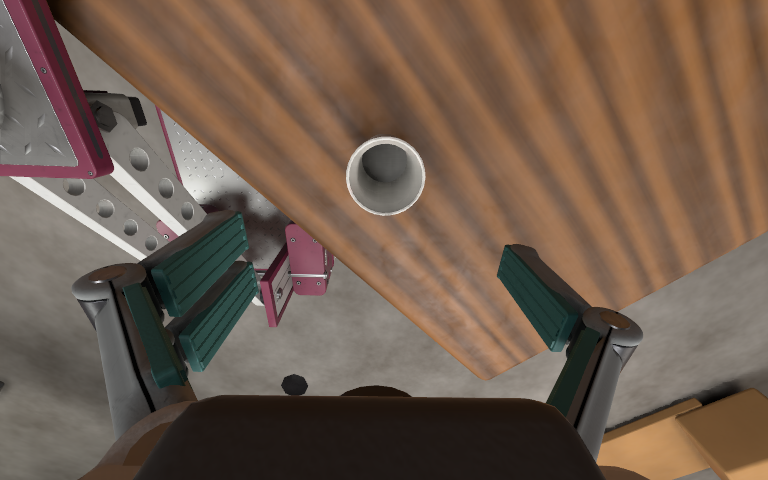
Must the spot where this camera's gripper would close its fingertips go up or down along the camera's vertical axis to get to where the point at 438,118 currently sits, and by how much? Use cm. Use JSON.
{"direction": "up", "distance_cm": 15.2}

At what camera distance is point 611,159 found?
13.65 inches

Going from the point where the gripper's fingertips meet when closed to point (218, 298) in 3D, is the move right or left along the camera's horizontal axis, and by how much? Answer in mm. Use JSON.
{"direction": "left", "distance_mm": 62}

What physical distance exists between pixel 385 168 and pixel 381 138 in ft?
0.34

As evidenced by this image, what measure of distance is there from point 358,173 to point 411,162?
0.193 feet

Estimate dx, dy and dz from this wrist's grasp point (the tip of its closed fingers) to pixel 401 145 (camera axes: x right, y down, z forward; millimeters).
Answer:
(20, -97, 123)

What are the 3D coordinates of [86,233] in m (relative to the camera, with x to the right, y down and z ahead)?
(-1.437, -0.031, 1.315)

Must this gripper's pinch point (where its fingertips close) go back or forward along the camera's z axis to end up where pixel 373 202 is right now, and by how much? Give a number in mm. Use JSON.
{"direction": "forward", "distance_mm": 151}

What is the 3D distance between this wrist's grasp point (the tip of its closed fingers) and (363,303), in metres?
1.45

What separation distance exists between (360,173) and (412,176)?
0.202 ft

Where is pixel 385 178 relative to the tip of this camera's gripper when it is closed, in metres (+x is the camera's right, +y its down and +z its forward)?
(0.005, -0.088, 0.219)

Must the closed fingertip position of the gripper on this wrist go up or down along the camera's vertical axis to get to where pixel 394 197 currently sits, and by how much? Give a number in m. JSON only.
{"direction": "up", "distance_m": 0.055}

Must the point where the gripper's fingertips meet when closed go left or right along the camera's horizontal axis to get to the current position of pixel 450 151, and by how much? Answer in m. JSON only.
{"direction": "right", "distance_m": 0.086}

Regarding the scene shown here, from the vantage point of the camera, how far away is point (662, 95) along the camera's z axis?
314 mm

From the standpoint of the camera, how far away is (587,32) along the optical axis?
28.6 centimetres

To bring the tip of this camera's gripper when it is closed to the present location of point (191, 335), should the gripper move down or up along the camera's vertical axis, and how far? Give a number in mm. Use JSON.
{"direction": "down", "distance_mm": 24}

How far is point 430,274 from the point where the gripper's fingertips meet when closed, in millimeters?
305

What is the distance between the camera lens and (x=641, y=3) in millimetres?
276

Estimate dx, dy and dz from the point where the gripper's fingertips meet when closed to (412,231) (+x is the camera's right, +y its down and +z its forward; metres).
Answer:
(0.044, -0.020, 0.257)

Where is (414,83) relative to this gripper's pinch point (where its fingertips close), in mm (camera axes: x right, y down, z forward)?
(38, -184, 173)
